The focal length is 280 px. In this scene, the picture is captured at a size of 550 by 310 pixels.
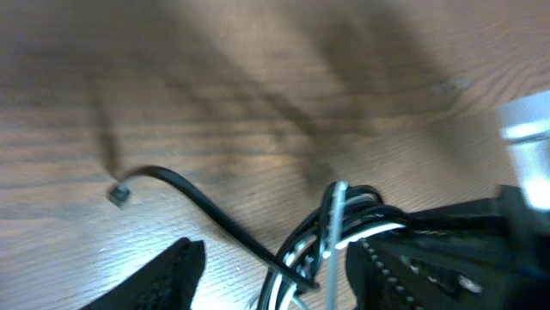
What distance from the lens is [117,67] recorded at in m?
0.19

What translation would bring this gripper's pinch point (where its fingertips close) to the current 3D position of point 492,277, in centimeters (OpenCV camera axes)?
(9.7, 2.1, 2.8)

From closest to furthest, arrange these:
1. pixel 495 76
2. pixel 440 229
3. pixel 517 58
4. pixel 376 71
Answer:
1. pixel 440 229
2. pixel 376 71
3. pixel 495 76
4. pixel 517 58

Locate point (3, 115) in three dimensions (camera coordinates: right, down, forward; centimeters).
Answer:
(-15.7, -2.3, 15.9)

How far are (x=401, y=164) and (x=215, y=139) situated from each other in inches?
8.63

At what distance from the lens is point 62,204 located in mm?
171

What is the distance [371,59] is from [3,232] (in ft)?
1.08

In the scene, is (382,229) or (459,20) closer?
(382,229)

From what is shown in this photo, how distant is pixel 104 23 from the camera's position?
18.3cm

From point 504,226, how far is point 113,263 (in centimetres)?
23.1

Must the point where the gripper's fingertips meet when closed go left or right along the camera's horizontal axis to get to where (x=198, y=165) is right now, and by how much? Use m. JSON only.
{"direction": "left", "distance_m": 0.058}

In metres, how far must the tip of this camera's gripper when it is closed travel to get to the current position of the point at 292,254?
0.05

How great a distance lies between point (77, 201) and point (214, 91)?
0.389 feet

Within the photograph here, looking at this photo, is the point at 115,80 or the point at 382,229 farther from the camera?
the point at 115,80

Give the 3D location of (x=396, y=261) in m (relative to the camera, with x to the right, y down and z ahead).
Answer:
(0.033, 0.029, 0.076)

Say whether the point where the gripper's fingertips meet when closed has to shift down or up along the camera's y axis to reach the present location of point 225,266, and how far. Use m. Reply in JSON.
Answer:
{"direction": "down", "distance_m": 0.054}

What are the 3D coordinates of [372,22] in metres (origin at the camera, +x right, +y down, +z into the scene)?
(0.104, -0.144, 0.302)

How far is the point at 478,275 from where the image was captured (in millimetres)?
127

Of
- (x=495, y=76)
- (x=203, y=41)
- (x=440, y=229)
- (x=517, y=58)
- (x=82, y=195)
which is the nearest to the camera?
(x=440, y=229)

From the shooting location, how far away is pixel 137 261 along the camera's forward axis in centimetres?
19.0

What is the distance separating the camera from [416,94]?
0.34 metres

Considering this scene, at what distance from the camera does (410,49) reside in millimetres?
331

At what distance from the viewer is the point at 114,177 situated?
0.606 feet

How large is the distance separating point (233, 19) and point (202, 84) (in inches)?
2.43

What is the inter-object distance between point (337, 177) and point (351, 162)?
24 mm

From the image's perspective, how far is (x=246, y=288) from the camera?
228 millimetres
